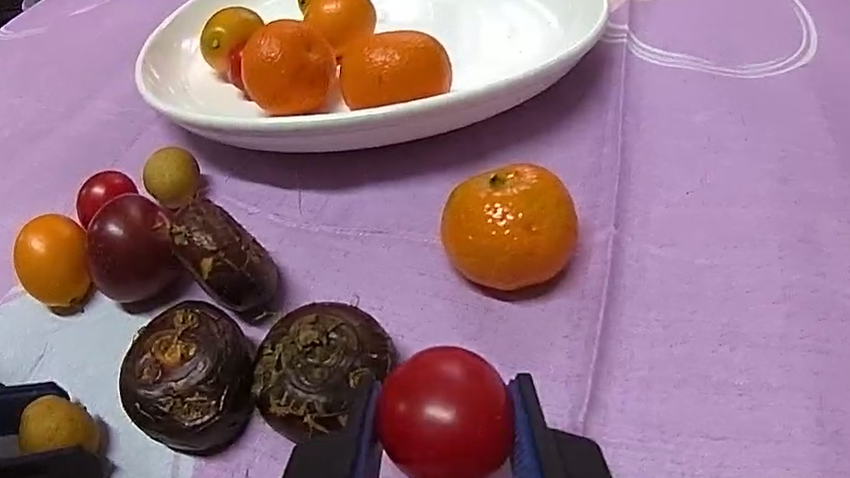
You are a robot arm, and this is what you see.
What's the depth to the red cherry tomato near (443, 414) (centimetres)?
The red cherry tomato near (443, 414) has a depth from the camera of 10.3 centimeters.

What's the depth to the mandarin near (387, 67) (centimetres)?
The mandarin near (387, 67) has a depth from the camera of 20.5 centimeters.

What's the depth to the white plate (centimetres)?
The white plate has a depth from the camera of 30.8 centimeters.

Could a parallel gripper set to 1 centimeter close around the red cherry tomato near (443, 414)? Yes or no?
No.

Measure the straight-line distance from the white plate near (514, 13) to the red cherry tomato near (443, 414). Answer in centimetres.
A straight line from the white plate near (514, 13) to the red cherry tomato near (443, 414) would be 26.8 centimeters long.

